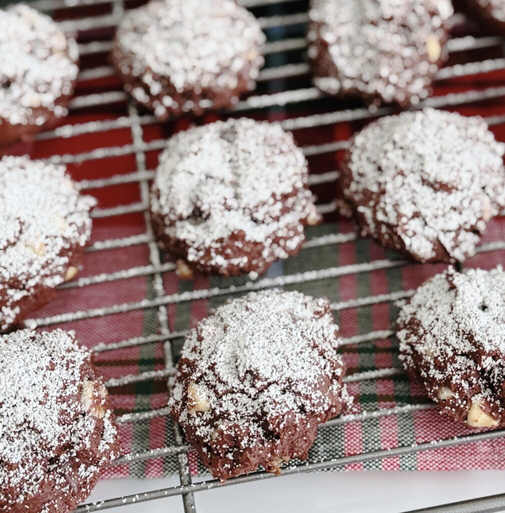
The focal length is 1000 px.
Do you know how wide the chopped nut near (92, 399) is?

Roughly 8 millimeters

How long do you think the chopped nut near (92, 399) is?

Roughly 12 millimeters

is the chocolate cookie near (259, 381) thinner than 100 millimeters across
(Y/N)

Y

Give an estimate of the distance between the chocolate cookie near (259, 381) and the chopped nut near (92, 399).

Roughly 52 millimeters

